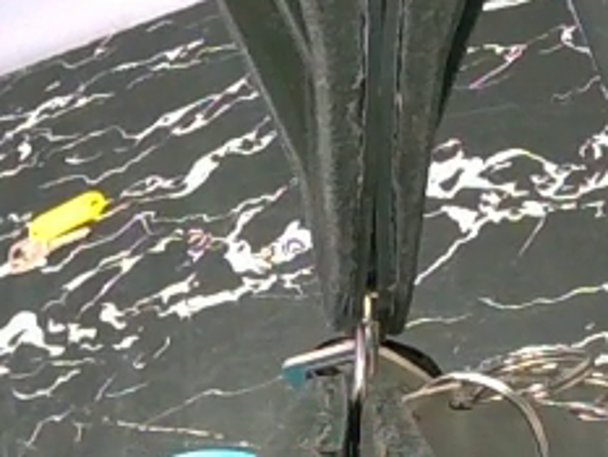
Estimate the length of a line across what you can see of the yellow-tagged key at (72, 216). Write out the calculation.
Actual size ~ 5.4 cm
Edges: (29, 238), (109, 198)
Size in the image = sqrt((109 - 29)**2 + (238 - 198)**2) = 89 px
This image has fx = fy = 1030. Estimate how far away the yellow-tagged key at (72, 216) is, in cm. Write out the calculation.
Depth = focal length * actual size / size in the image = 1030 * 5.4 / 89 = 62.5 cm
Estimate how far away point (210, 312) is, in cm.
53.3
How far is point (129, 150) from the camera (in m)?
0.641
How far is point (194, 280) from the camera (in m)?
0.551
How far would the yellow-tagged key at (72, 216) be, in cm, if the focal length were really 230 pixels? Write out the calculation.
Depth = focal length * actual size / size in the image = 230 * 5.4 / 89 = 14.0 cm
